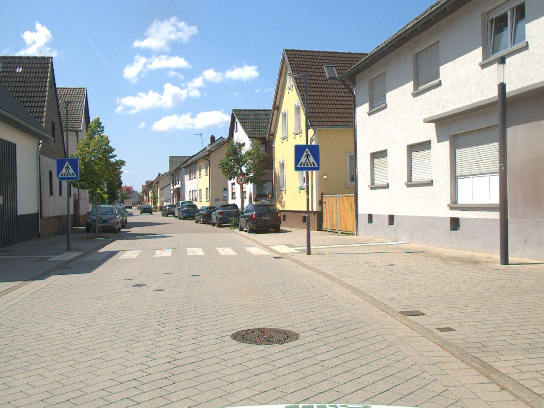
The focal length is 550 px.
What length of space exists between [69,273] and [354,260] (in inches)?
274

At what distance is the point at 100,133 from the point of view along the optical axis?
2795 centimetres

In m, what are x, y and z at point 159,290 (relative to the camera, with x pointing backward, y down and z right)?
(-9.87, 1.47, -1.99)

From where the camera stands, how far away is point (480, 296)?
8316 millimetres

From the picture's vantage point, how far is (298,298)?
8818 millimetres

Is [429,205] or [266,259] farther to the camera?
[429,205]

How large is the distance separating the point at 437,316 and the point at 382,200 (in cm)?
1441

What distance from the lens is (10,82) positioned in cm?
2977

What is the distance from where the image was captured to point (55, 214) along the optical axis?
30.8 m

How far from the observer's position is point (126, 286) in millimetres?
10528

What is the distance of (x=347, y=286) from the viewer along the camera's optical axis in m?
9.92

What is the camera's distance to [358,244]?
1901cm

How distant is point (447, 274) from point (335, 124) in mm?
18149

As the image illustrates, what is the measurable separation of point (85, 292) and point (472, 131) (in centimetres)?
1102

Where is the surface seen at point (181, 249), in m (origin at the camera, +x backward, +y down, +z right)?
(-18.86, 1.48, -3.09)

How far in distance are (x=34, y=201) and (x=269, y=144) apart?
2077cm

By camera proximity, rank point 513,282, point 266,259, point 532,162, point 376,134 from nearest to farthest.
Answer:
point 513,282
point 532,162
point 266,259
point 376,134

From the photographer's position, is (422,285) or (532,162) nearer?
(422,285)

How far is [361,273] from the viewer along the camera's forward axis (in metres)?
11.5

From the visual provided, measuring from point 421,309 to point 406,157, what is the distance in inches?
476

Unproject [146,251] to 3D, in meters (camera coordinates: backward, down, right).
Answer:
(-19.04, 1.54, -4.30)

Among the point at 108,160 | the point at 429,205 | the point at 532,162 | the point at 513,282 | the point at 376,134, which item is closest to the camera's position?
the point at 513,282

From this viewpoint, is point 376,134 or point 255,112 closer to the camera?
point 376,134
